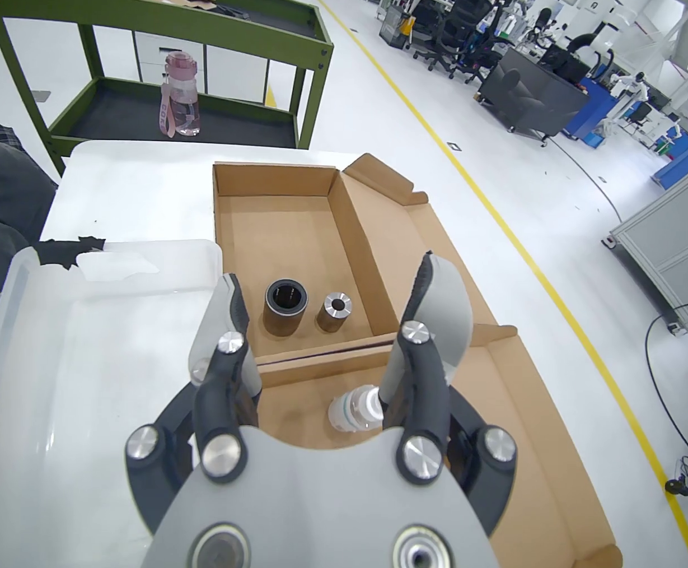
what is distance of pixel column 548, row 239 to the camera
(Unit: m) Format: JSON
Answer:
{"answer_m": 1.92}
Out of pixel column 541, row 87 and pixel column 596, row 172, which is closer in? Format: JSON
Answer:
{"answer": "pixel column 541, row 87"}
Depth-wise, pixel column 430, row 232 or pixel column 487, row 216: which comes first? Format: JSON
Answer:
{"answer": "pixel column 430, row 232"}
What is the depth value of pixel column 382, row 264? (Unit: m) Format: JSON
Answer:
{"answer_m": 0.40}
how far pixel column 430, row 232 from pixel column 382, row 264
(Unit: m) Format: JSON
Answer:
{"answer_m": 0.24}
Find the depth of pixel column 597, row 343. (Unit: m) Format: JSON
Answer:
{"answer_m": 1.51}
What distance is there between pixel column 541, row 87 and pixel column 548, row 239? (Unit: m) Format: JSON
Answer:
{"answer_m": 1.80}
Give me the direct distance from pixel column 597, row 343 to pixel column 487, row 216. (Unit: m) Format: JSON
Answer:
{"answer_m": 0.99}
